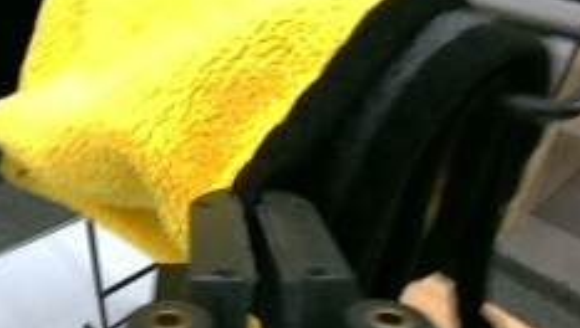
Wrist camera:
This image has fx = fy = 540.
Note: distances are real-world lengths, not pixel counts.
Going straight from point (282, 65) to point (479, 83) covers 4 centimeters.
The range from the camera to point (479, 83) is 13 centimeters.
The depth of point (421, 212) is 14 centimeters.
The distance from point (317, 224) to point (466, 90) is 5 centimeters.
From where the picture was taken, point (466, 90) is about 13 centimeters away.
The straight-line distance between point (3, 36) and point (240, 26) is 127 centimeters.
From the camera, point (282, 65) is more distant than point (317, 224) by 4 centimeters.
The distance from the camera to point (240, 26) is 13 centimeters.
